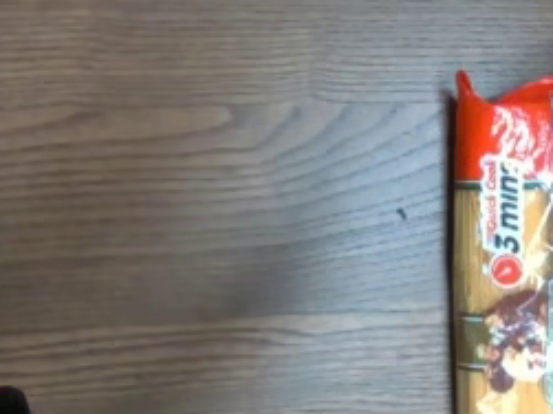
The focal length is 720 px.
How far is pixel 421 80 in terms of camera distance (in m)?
0.43

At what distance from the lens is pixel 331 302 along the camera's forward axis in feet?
1.40

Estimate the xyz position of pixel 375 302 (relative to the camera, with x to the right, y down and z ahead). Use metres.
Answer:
(0.060, 0.057, 0.427)

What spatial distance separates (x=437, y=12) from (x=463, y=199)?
121 millimetres

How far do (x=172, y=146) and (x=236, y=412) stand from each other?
0.518 ft

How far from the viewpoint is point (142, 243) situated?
1.405 ft

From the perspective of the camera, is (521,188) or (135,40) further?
(135,40)

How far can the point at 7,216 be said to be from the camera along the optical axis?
42.9 centimetres

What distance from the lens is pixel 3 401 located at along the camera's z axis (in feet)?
0.31

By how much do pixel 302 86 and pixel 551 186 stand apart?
158 millimetres

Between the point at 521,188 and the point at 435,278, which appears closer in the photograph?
the point at 521,188

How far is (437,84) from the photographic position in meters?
0.43

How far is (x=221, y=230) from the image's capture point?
1.405 ft

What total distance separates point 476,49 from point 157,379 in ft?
0.90

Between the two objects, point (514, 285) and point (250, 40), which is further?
point (250, 40)

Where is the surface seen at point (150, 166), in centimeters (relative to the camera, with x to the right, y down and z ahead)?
(-7.0, -2.4, 43.0)

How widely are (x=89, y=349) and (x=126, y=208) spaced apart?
0.08m

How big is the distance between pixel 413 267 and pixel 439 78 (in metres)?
0.12

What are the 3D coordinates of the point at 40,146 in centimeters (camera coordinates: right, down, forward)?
(-13.0, -3.5, 43.0)

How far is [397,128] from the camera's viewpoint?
0.43 m

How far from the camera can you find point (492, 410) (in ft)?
1.29
